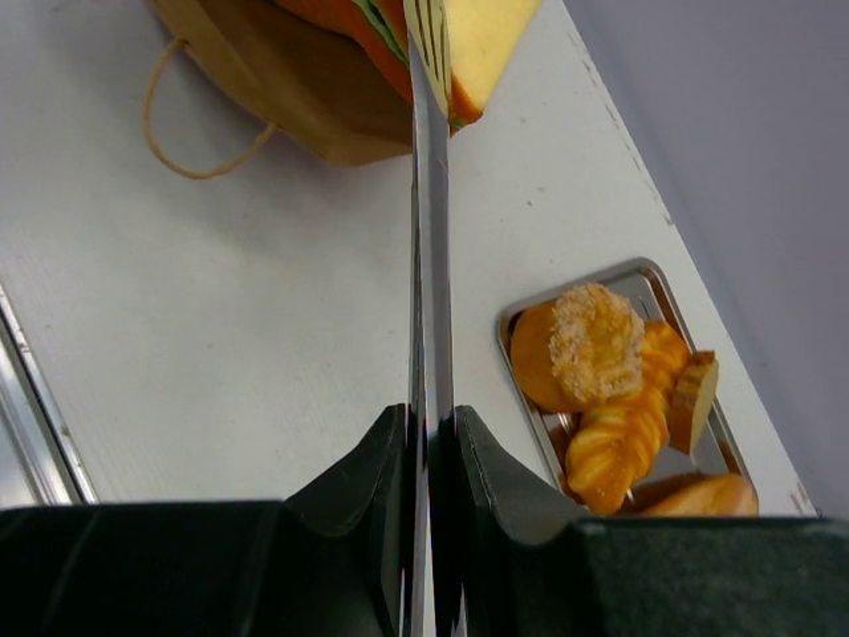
which one closer to camera, the tray near (638, 279) or the bag?
a) the bag b) the tray
-> a
How wide is the orange fake bread near (576, 344), so I know how far to open the claw?
a) 0.133 m b) 0.083 m
-> a
Estimate depth: the orange fake bread near (576, 344).
a) 0.469 m b) 0.871 m c) 3.013 m d) 1.620 m
-> a
How far apart, point to point, are the orange fake bread near (576, 344) and the bag near (305, 78)?
a) 0.350 m b) 0.563 m
-> a
